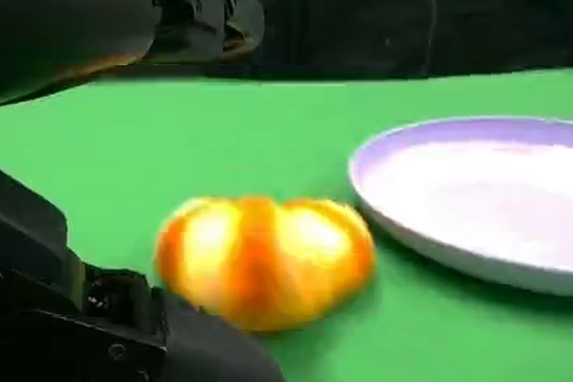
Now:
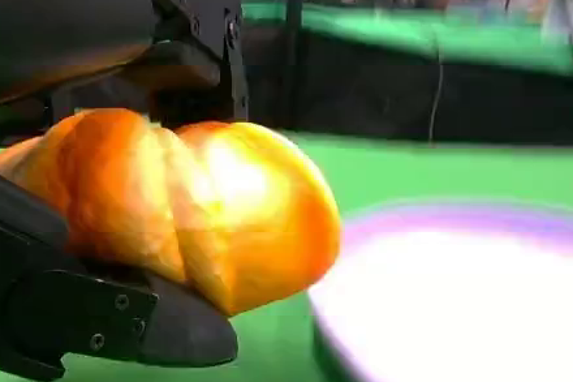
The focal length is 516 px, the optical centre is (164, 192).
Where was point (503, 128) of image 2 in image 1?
[494, 50]
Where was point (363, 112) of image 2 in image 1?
[365, 50]
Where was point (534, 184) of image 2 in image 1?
[512, 98]
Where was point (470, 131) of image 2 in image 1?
[465, 56]
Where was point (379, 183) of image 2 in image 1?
[389, 111]
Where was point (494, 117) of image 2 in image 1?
[485, 41]
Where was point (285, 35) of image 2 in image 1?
out of view
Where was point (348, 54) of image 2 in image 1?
out of view
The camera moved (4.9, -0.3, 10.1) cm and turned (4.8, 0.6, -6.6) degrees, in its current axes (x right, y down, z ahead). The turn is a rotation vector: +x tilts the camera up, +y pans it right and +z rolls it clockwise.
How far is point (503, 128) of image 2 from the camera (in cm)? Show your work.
Match in image 1: (494, 50)
Lens distortion: too large to triangulate
Depth by eye ≈ 83.3 cm
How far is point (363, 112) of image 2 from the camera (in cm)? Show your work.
Match in image 1: (365, 50)
Lens distortion: small
Without the rotation = (365, 50) rotated by (-4.8, -0.6, 6.6) degrees = (368, 119)
Disparity in y = 119 − 112 = 7 px, too small to triangulate
Depth by eye ≈ 93.8 cm
